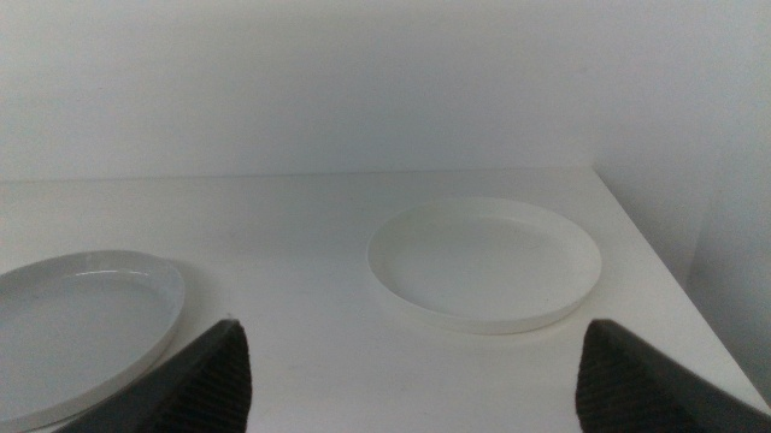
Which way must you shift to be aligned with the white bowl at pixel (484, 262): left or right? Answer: right
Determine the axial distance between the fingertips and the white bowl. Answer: 32.0 cm
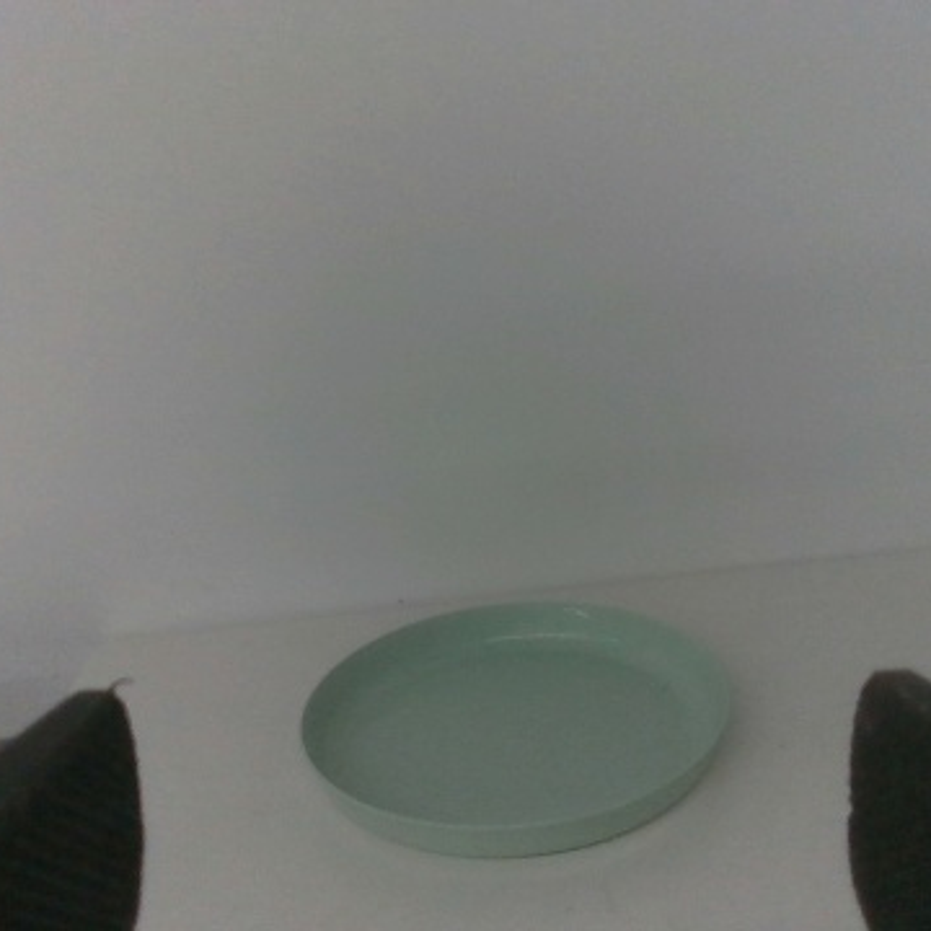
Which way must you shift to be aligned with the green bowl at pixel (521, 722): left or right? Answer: right
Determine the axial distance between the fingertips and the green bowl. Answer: 35.6 cm
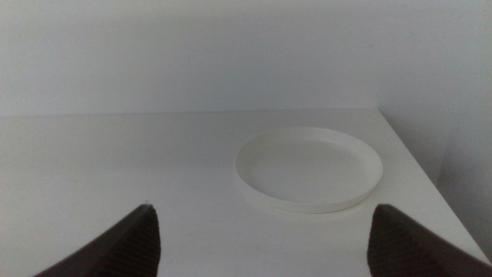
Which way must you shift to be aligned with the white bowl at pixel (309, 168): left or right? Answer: right
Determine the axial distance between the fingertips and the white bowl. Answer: 32.1 cm
